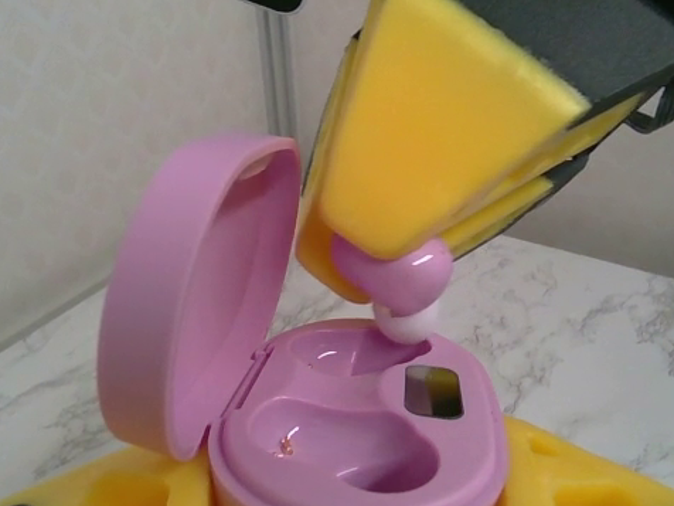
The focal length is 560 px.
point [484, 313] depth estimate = 603 mm.
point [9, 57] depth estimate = 542 mm.
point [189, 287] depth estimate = 65 mm.
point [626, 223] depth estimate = 719 mm.
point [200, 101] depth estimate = 778 mm.
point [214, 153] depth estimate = 75 mm.
